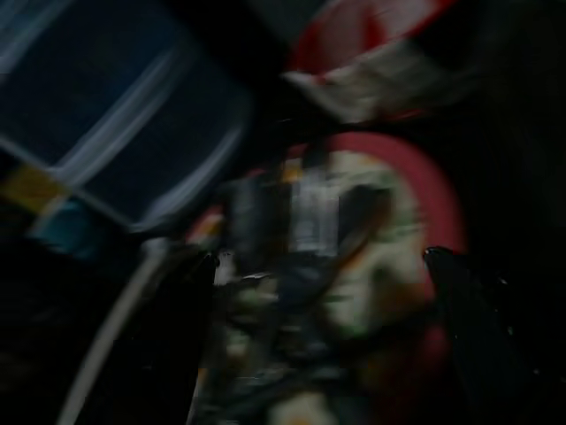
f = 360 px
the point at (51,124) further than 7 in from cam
Yep

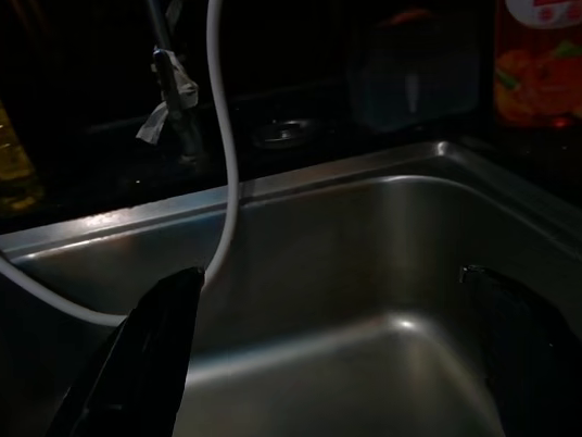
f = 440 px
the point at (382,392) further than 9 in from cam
Yep

